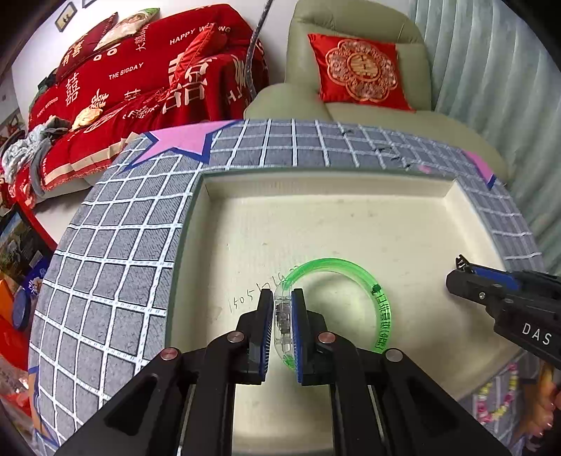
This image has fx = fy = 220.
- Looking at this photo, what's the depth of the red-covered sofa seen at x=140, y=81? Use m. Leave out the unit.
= 0.851
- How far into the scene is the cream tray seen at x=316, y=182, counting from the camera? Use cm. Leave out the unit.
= 20.0
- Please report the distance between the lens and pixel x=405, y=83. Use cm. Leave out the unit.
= 69.3
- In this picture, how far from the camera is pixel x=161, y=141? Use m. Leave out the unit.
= 0.302
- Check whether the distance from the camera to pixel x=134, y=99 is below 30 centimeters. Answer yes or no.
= No
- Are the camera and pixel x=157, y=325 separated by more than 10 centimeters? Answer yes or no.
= Yes
